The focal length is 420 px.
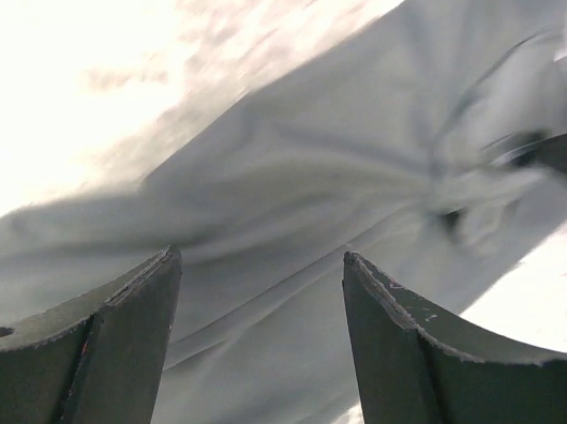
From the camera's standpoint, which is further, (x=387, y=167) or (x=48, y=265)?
(x=387, y=167)

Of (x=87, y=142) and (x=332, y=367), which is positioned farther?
(x=332, y=367)

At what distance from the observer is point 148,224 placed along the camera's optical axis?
0.680 ft

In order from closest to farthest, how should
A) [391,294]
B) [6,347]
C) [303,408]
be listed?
[6,347] → [391,294] → [303,408]

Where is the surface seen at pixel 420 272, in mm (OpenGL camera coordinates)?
(93, -41, -285)

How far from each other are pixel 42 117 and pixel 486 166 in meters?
0.28

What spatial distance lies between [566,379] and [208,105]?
19.8 cm

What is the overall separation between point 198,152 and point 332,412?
0.18 meters

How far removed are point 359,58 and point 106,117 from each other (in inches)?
5.75

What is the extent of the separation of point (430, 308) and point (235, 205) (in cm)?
14.5

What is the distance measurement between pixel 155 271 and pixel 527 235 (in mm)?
307

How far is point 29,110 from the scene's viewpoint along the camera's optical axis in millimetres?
181

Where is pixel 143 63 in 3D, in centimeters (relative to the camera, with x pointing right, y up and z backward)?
(-6.7, 7.1, -19.8)

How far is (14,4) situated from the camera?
17.4 cm

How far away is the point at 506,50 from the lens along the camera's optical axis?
0.30m

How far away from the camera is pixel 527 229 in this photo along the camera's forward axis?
0.33m

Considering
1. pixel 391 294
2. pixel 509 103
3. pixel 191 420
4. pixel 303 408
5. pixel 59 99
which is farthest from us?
pixel 509 103

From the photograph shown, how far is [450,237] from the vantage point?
29.3 centimetres

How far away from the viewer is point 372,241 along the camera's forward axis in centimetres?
26.5

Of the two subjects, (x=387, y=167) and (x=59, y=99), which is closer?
(x=59, y=99)

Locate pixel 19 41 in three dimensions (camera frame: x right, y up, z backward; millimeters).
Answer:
(-114, 74, -177)

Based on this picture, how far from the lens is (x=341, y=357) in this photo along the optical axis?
265 mm

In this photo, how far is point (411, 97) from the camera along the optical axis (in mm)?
266
